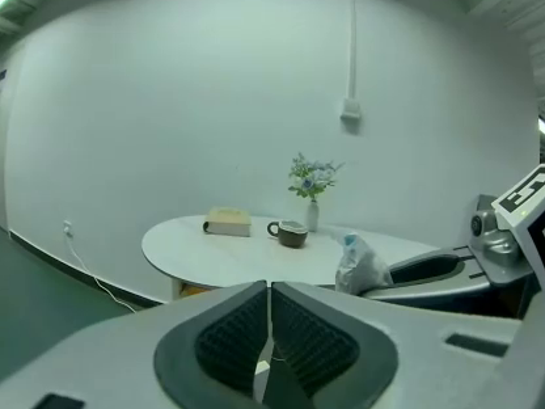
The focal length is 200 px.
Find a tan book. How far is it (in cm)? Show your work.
Pixel: (228, 222)
Endpoints: (206, 219), (249, 223)
Span in pixels = sqrt((249 - 206)**2 + (223 - 219)**2) = 43 px
Physical span ~ 14.7 cm
Depth = focal length * physical span / span in pixels = 200 * 14.7 / 43 = 68.4 cm
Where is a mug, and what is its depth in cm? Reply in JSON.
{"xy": [290, 232], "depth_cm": 61.5}
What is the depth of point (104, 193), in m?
0.999
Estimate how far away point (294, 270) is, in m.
0.474
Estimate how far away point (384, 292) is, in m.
0.127
